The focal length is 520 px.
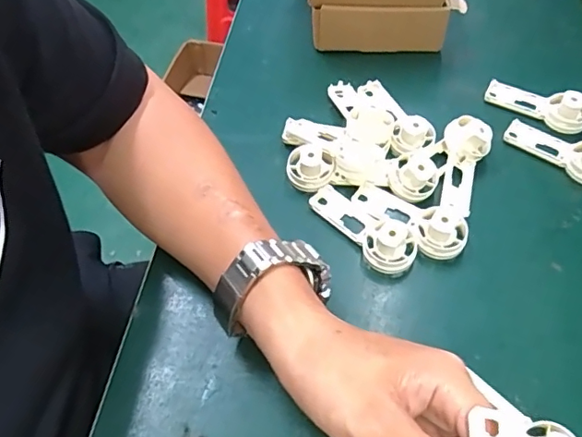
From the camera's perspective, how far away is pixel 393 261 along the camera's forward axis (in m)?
0.38

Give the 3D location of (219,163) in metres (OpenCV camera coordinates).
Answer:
(-0.051, -0.040, 0.377)

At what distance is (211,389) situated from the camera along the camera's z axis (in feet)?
1.15

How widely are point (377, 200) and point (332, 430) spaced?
20.8 centimetres

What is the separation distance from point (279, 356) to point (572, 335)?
8.44 inches

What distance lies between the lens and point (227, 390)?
35.0 cm

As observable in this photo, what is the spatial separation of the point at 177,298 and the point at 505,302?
0.24m

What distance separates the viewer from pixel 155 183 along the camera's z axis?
0.36 metres

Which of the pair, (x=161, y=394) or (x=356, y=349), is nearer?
(x=356, y=349)

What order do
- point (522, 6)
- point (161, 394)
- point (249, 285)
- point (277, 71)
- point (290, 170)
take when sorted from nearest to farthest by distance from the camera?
1. point (249, 285)
2. point (161, 394)
3. point (290, 170)
4. point (277, 71)
5. point (522, 6)

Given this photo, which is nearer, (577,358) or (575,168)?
(577,358)

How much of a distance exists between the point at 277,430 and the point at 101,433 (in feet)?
0.35

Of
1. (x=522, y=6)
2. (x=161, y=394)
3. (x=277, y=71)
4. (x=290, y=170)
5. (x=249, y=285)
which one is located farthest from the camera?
(x=522, y=6)

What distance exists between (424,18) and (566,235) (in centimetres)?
24.6

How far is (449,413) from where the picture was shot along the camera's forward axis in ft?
0.85

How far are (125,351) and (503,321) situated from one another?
26.3 cm

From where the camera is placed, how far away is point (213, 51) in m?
1.46

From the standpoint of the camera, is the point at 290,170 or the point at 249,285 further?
the point at 290,170

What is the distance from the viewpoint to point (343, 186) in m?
0.43

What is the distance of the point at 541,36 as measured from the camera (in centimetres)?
55.8

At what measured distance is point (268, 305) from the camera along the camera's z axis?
0.30 m

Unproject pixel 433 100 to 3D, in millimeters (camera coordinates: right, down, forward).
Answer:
(141, -116, 500)

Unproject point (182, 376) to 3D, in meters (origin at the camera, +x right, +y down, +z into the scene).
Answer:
(-0.071, 0.102, 0.355)
